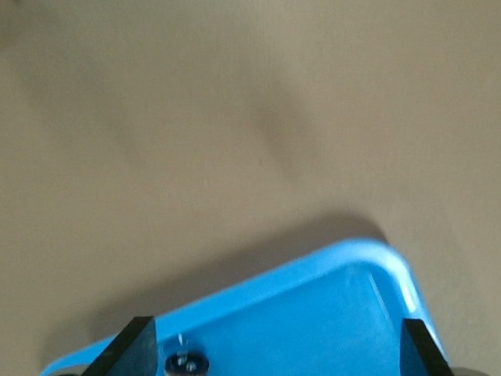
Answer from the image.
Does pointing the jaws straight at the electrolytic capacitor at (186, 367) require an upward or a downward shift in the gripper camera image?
down

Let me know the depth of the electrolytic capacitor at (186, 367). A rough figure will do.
about 27 centimeters

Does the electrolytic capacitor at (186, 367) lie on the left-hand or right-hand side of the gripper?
left

